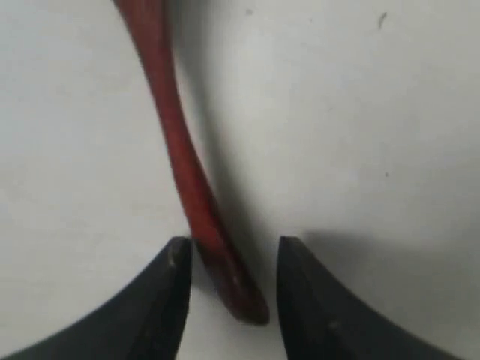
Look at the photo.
The reddish-brown spoon @ (x=145, y=16) lies roughly 3.0 in from the fingertips.
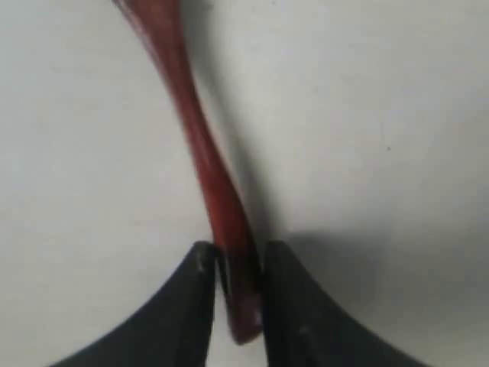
The reddish-brown spoon @ (x=155, y=18) lies roughly 3.1 in from the fingertips.
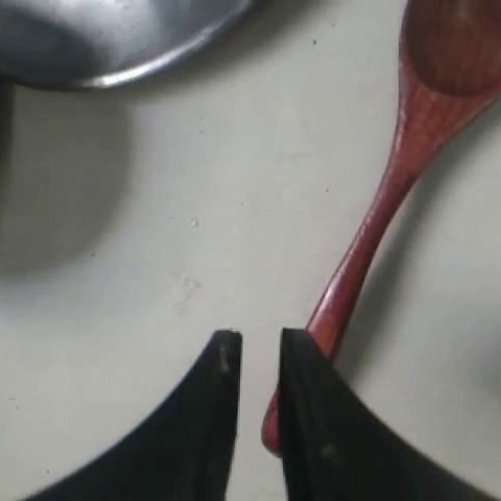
The reddish-brown spoon @ (x=467, y=49) lies roughly 3.8 in from the fingertips.
